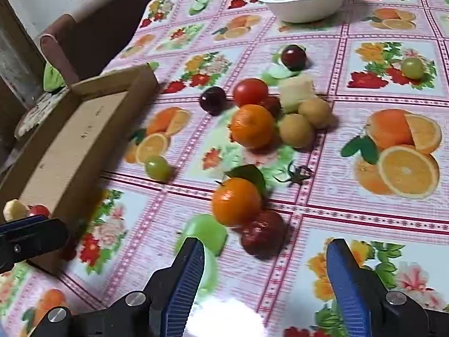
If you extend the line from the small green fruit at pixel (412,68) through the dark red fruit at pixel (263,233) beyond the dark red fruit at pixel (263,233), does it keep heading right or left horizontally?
left
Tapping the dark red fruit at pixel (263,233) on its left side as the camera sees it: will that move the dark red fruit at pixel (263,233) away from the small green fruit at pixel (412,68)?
no
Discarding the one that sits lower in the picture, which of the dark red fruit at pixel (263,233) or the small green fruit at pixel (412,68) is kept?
the small green fruit
